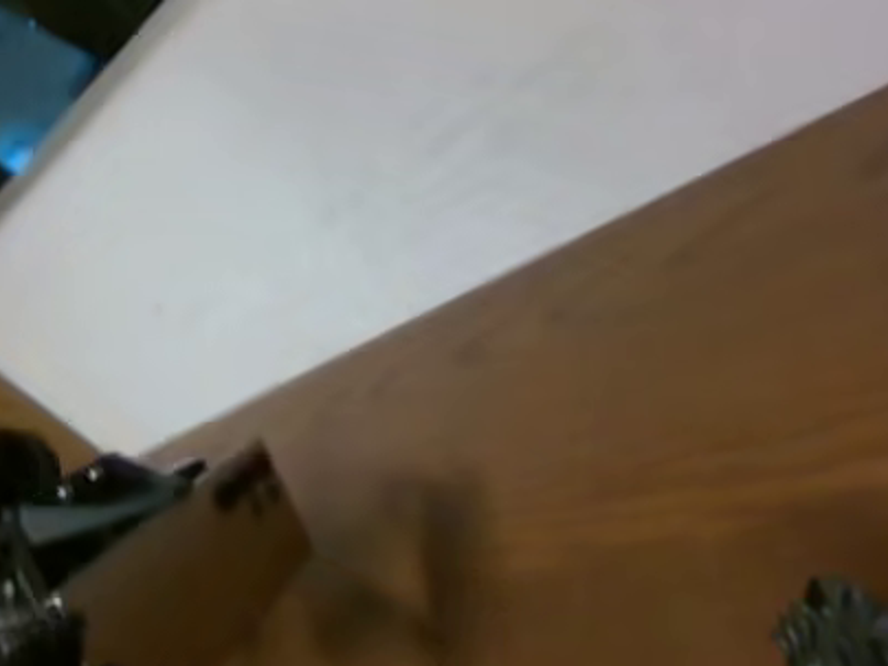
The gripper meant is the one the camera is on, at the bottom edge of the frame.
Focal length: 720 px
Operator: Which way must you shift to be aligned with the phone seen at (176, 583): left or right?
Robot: Left.
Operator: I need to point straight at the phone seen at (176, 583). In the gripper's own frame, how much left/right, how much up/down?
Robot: Left: 107 millimeters; down: 140 millimeters.
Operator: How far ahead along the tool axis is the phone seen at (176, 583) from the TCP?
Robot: 182 millimeters.
